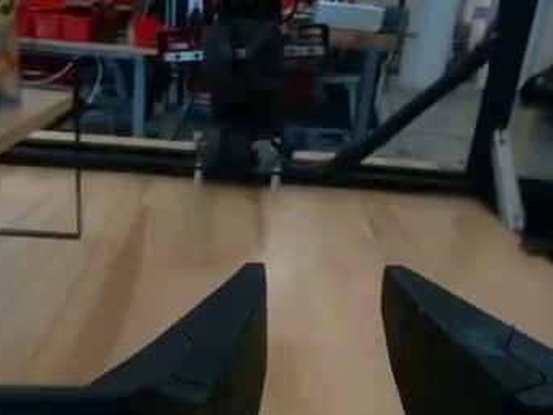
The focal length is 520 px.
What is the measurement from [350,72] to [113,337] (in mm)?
2390

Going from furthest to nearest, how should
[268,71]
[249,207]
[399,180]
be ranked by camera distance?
[399,180], [249,207], [268,71]

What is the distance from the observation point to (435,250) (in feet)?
1.968

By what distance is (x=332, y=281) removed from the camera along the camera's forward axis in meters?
0.510

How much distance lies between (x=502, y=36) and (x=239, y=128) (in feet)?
1.257

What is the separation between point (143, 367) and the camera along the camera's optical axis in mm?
64

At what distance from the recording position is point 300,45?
1.824 ft

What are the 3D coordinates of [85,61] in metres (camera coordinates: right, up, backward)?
(-1.302, 0.998, -3.556)

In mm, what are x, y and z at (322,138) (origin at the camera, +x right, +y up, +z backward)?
(248, 366, -2750)

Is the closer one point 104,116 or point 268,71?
point 268,71

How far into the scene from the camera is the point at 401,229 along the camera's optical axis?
0.647m

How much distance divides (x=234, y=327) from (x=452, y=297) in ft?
0.126

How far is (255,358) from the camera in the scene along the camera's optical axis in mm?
87

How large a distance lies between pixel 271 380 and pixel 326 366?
46 mm

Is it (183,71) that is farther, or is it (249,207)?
(249,207)

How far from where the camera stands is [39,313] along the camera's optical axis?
16.27 inches

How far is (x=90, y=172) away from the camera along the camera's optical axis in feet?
2.395

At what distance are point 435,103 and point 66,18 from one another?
2.793m

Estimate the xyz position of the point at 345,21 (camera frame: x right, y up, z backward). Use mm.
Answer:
(317, 852, -2359)

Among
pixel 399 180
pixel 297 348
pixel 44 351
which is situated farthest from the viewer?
pixel 399 180

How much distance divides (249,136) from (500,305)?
402 millimetres

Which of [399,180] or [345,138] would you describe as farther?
[345,138]

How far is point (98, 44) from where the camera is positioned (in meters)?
3.021
